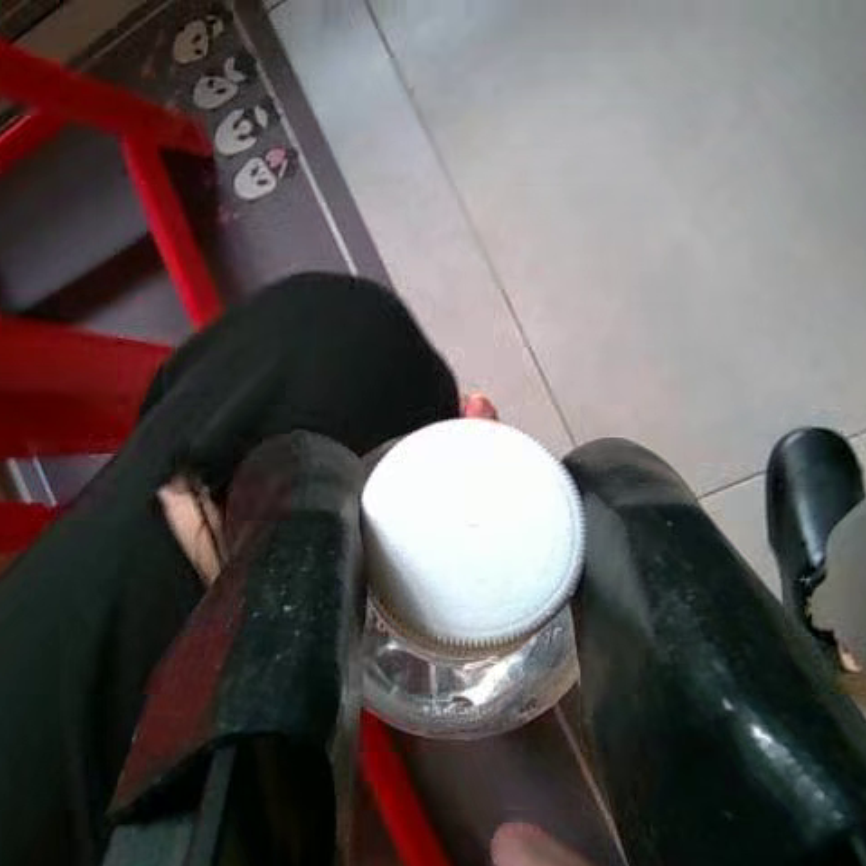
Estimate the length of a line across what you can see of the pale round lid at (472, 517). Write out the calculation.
True size ≈ 2.6 cm
Edges: (472, 420), (472, 648)
Size in pixels = 648 - 420 = 228 px
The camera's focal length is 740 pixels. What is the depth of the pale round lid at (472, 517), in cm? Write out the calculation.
Depth = focal length * true size / size in pixels = 740 * 2.6 / 228 = 8.4 cm
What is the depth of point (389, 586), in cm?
8.1
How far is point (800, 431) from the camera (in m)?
0.61
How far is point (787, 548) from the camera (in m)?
0.58
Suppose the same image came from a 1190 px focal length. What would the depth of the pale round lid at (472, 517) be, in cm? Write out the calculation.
Depth = focal length * true size / size in pixels = 1190 * 2.6 / 228 = 13.6 cm
